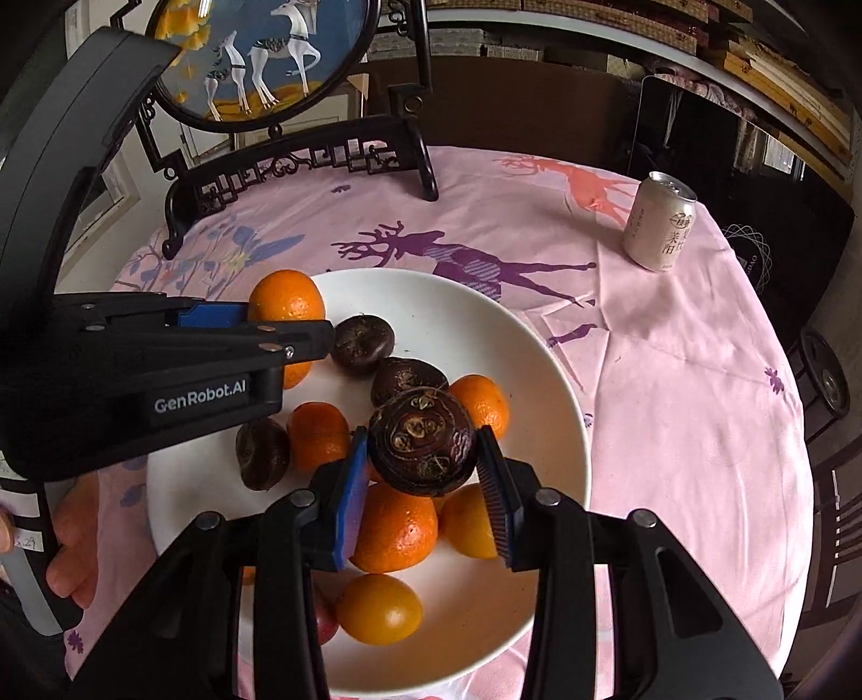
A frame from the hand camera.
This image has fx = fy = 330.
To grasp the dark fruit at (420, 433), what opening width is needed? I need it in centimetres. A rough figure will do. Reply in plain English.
Measured across, the dark fruit at (420, 433) comes to 4 cm.
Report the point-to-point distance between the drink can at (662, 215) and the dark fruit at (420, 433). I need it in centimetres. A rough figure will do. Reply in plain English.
Measured in 3D, the distance from the drink can at (662, 215) to the dark fruit at (420, 433) is 29 cm.
